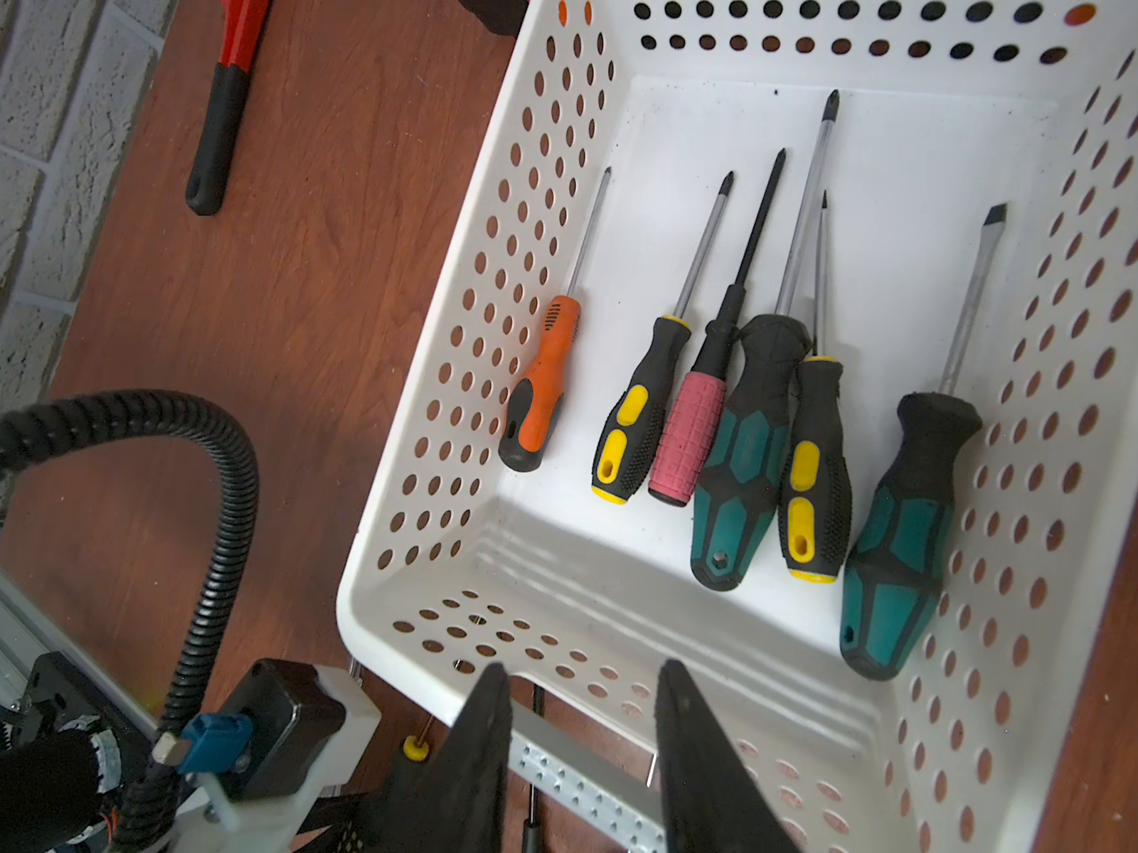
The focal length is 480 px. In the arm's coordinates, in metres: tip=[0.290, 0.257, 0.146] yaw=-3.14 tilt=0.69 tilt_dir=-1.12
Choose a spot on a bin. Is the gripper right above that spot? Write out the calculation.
Bin: pixel (851, 70)
Going straight down, the gripper lands at: (680, 577)
Offset right in the image ~ 0.084 m
Offset up in the image ~ 0.209 m
Image right, in the arm's axes = (cos(yaw), sin(yaw)) = (cos(-3.14), sin(-3.14)) = (-1.000, -0.002)
Image up, in the arm's axes = (-sin(yaw), cos(yaw)) = (0.002, -1.000)
Move = offset right * image right + offset up * image up = 0.084 * (-1.000, -0.002) + 0.209 * (0.002, -1.000) = (-0.084, -0.209) m
Target = tip + move = (0.290, 0.257) + (-0.084, -0.209) = (0.206, 0.048) m
Distance to move = sqrt((-0.084)**2 + (-0.209)**2) = 0.225 m
Lined up (within 0.02 m)? 0.225 >= 0.02, so no
